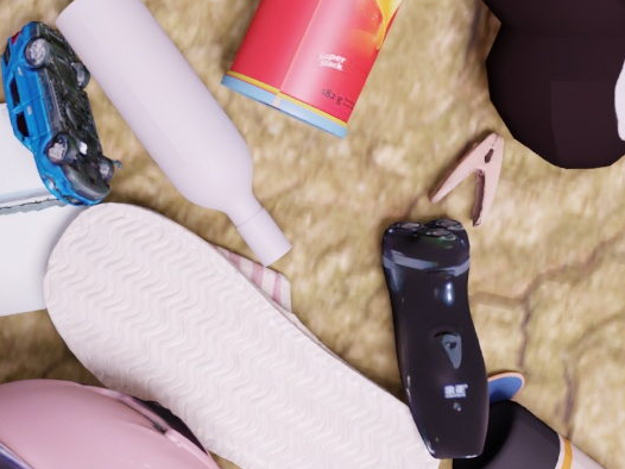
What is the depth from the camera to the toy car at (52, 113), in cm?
65.5
